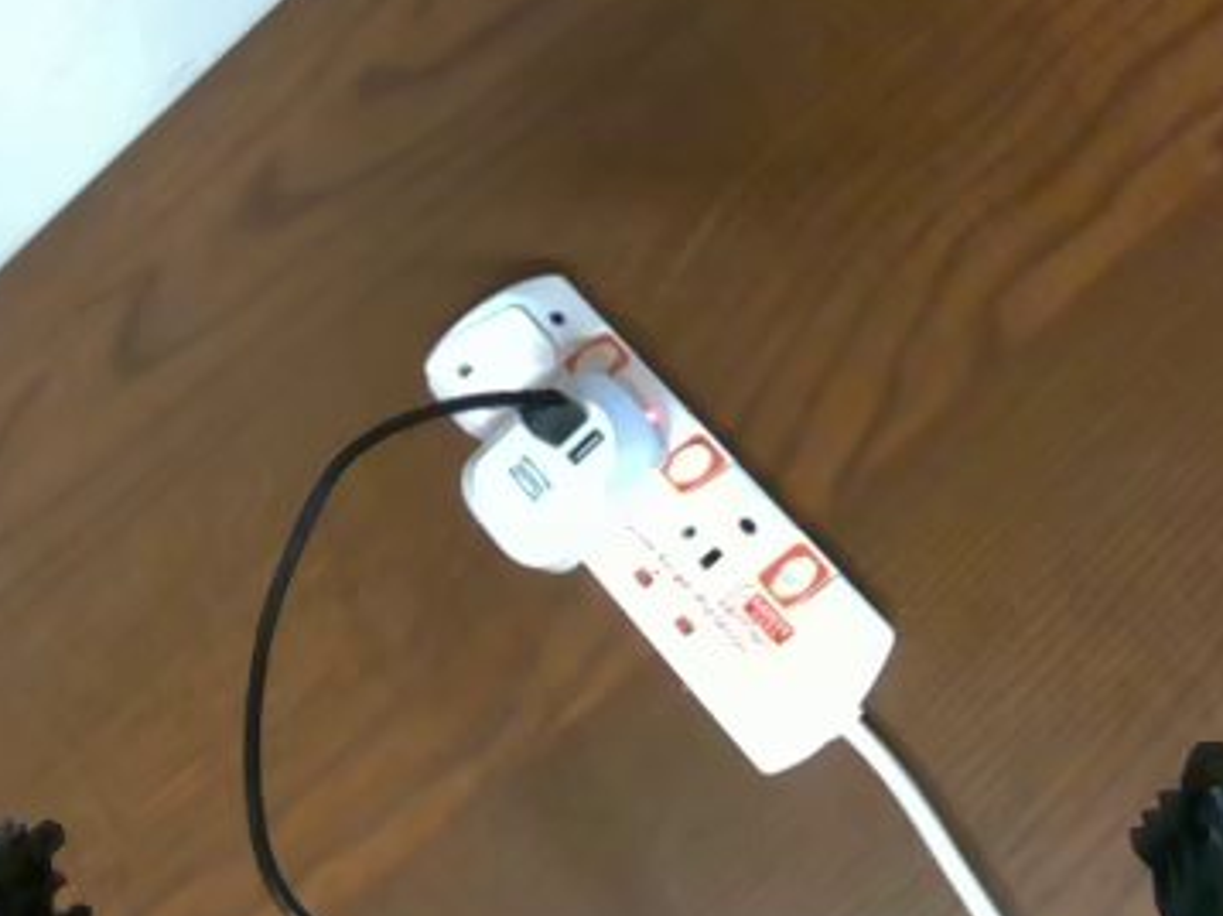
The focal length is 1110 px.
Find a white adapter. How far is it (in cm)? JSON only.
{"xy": [613, 487], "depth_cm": 37.9}
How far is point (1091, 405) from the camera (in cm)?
39.3
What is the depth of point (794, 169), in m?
0.44
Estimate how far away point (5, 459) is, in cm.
52.1
